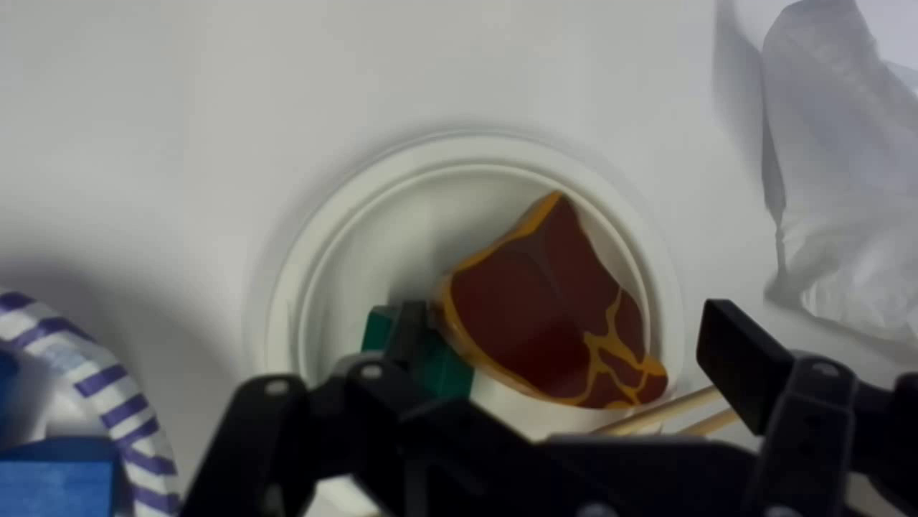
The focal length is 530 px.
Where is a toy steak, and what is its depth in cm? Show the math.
Location: (537, 308)
Endpoints: (493, 244), (601, 409)
Apparent span = √((601 - 493)² + (409 - 244)²) = 197 px
True span ≈ 6.9 cm
Depth = focal length · true span / apparent span = 530 · 6.9 / 197 = 18.6 cm
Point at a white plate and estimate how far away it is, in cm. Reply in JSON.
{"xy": [305, 258], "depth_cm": 18.8}
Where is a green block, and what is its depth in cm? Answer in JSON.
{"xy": [449, 370], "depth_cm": 18.3}
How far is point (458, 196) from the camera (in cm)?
20.2
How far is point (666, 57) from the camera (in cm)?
21.1
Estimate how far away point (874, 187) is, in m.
0.214
